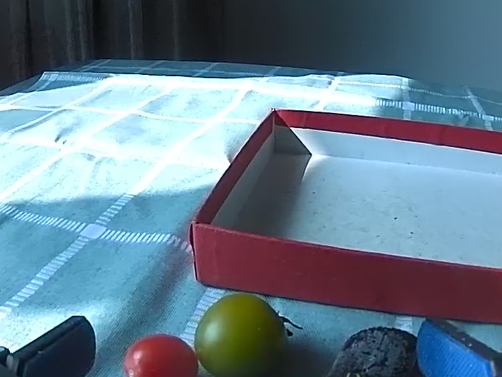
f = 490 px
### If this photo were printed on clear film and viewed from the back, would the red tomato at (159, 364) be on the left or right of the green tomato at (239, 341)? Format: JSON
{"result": "right"}

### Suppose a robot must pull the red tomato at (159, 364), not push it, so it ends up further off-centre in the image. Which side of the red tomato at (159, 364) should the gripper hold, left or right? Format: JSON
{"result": "left"}

